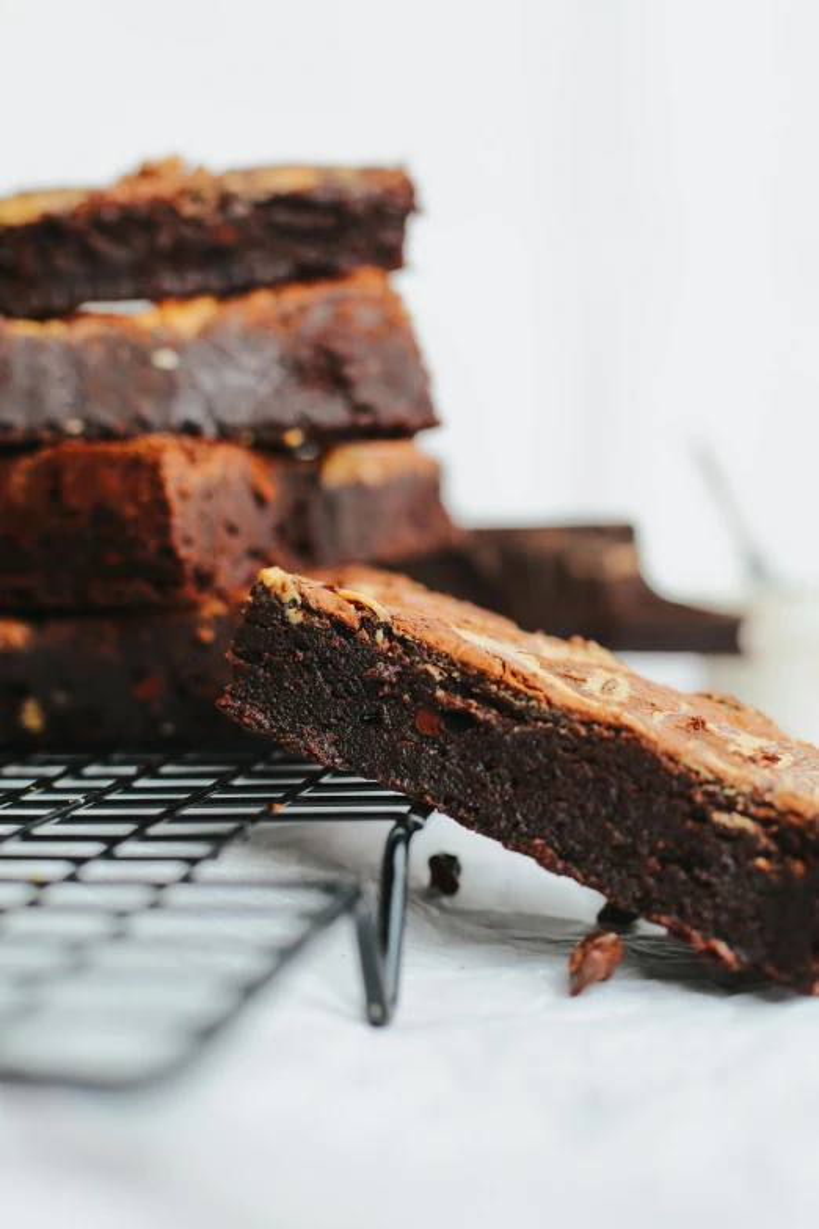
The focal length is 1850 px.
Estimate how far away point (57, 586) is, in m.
0.30
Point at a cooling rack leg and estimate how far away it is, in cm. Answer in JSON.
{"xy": [385, 928], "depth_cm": 22.1}
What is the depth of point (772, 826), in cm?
22.3
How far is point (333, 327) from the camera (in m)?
0.32
